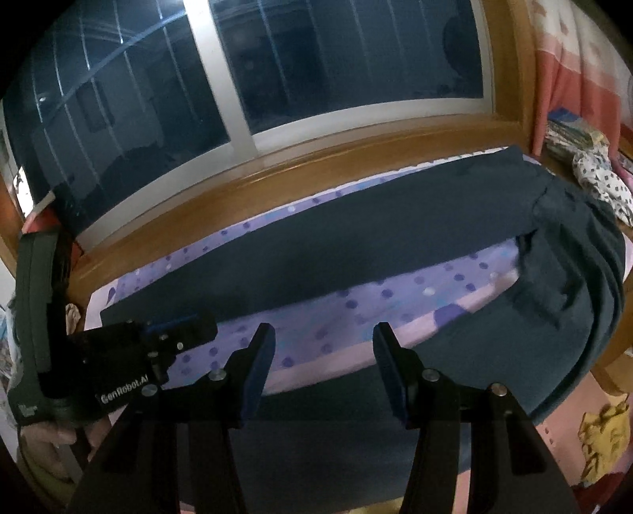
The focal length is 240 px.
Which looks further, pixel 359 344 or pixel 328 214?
pixel 328 214

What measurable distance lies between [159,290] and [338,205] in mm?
329

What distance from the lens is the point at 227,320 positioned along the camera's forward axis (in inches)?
10.77

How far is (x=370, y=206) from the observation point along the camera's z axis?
353 millimetres

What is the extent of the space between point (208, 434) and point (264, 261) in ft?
0.93

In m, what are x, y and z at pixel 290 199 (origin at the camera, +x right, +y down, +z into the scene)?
(-0.049, -0.114, 0.405)

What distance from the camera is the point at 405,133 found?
1.295ft

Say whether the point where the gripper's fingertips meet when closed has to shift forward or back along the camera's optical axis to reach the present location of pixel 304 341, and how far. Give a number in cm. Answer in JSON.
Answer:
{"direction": "forward", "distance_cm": 10.4}

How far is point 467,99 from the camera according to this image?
1.384 feet

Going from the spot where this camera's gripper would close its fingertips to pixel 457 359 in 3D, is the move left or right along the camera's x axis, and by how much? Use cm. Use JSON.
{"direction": "right", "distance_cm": 11.7}

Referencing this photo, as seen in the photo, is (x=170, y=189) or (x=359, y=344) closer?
(x=359, y=344)

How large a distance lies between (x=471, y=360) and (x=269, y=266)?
0.26m

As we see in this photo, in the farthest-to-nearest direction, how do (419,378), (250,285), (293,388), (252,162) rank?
(252,162), (250,285), (293,388), (419,378)

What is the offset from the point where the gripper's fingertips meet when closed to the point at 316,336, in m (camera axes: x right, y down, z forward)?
(-0.005, 0.033, 0.106)

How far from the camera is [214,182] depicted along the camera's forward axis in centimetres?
40.1

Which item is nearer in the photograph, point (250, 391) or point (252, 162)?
point (250, 391)

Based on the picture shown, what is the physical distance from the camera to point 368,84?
0.39 m

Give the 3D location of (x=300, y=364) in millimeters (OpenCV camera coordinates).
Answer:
(-18, 93, 217)

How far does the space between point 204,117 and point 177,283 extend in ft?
1.08

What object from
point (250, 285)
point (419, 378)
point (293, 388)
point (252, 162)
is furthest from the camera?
point (252, 162)

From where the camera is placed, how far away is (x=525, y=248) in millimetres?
230

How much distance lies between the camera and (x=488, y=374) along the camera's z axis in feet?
0.50

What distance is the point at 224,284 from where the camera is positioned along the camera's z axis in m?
0.32

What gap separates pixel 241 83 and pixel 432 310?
47.9cm

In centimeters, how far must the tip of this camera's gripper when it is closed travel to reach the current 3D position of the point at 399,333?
11.5

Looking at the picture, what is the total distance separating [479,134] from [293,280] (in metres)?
0.49

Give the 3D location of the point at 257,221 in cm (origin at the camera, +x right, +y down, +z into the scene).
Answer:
(-10.5, -7.5, 39.8)
